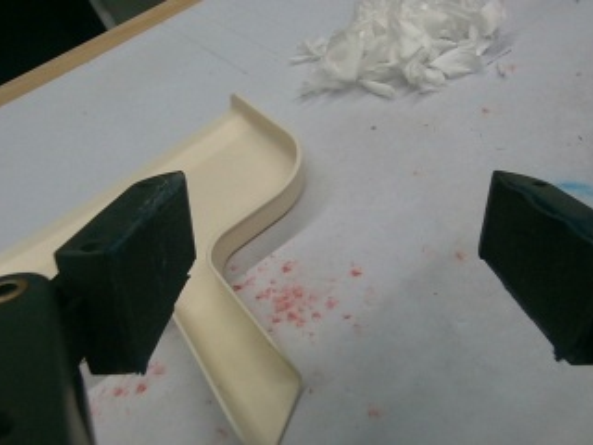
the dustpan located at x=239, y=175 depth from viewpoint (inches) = 9
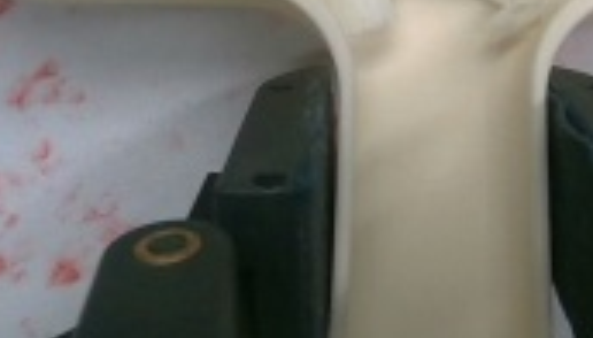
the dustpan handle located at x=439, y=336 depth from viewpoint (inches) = 4
